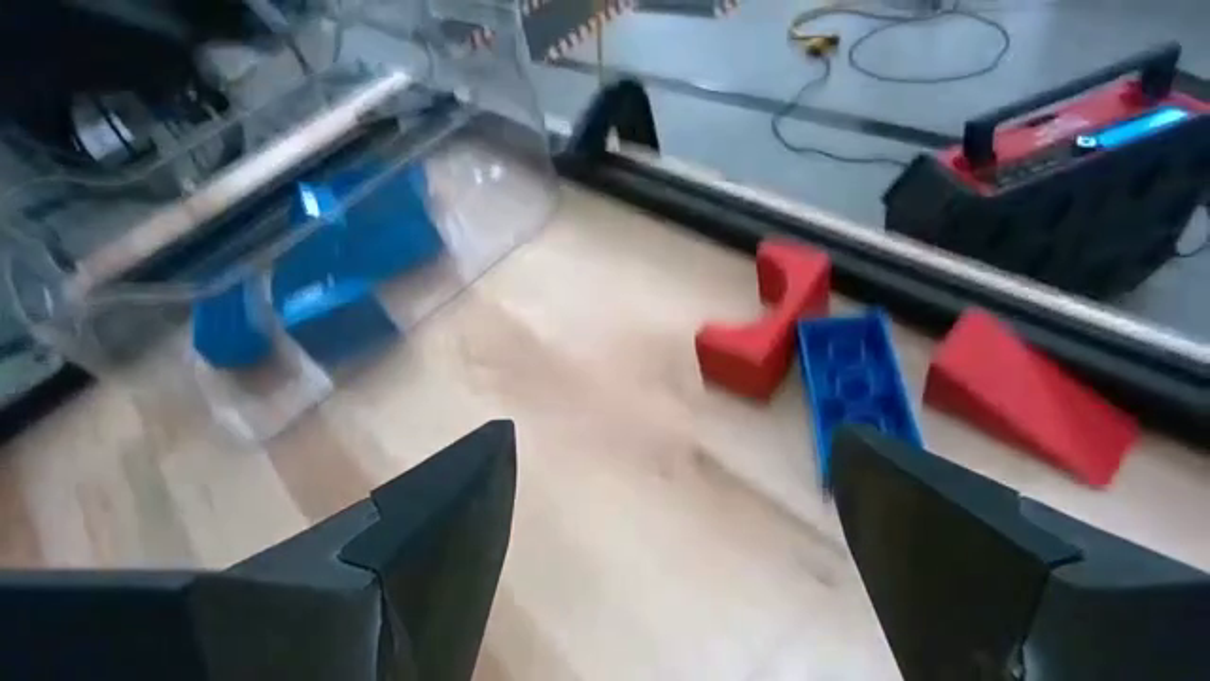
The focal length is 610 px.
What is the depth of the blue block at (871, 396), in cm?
20.3
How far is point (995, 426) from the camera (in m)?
0.207
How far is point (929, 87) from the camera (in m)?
1.809
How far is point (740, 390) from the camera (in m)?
0.243
